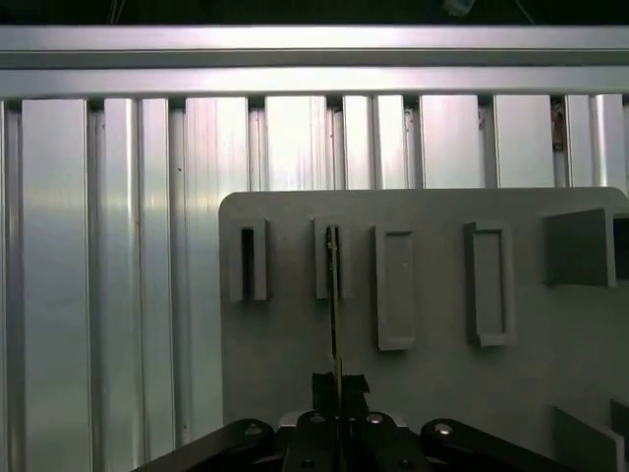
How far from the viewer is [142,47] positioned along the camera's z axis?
0.633ft

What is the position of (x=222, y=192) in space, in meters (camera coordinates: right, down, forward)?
(-0.046, -0.024, 0.194)

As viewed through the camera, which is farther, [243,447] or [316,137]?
[316,137]

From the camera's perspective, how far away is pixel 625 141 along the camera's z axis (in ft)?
0.684

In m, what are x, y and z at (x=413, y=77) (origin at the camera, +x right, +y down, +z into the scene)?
(0.051, -0.085, 0.201)

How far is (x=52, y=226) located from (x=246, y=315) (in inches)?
4.16

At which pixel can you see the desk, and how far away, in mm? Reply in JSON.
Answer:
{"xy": [97, 295], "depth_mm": 190}

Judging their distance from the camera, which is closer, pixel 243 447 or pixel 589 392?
pixel 243 447

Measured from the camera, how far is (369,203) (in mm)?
189

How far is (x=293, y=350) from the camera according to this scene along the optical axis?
0.184 meters

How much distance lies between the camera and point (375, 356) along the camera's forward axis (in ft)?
0.610

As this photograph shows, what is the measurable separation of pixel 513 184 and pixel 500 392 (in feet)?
0.345

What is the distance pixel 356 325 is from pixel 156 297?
0.324ft

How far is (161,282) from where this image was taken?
0.192 meters

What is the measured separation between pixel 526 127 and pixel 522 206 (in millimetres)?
44

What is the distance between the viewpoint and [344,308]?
186 mm

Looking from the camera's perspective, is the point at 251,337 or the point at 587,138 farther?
the point at 587,138

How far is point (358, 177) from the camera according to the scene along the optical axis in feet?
0.649
